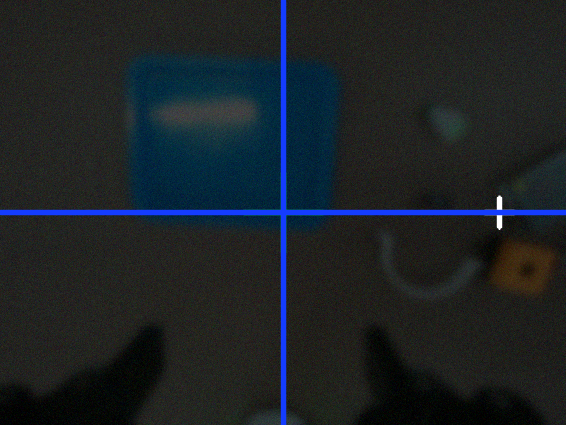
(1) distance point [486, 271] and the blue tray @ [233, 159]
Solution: 19 inches
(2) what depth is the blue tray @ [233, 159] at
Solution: 23 inches
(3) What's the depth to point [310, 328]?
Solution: 25 inches
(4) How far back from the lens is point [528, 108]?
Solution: 22 inches
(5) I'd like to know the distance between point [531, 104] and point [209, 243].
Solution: 23 inches
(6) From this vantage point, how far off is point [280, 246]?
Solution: 24 inches
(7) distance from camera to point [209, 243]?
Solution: 24 inches
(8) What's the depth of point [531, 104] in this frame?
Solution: 22 inches
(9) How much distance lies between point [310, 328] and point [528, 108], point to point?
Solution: 21 inches
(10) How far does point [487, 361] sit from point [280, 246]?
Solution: 18 inches
